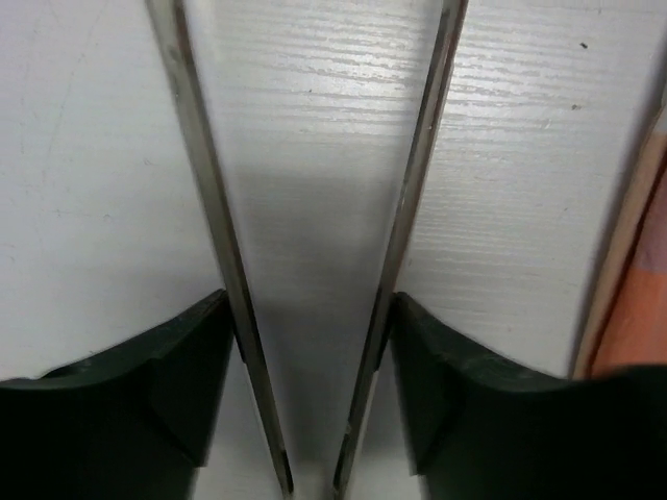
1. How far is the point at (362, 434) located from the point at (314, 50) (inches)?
Roughly 5.7 in in a straight line.
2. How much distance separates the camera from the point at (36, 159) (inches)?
I'd estimate 5.7 in.
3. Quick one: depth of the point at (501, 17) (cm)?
It's 12.7 cm away.
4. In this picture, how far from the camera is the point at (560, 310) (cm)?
14.7 cm or so.
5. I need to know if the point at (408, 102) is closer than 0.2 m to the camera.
Yes.
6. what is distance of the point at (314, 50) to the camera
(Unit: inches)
Around 5.2 in.
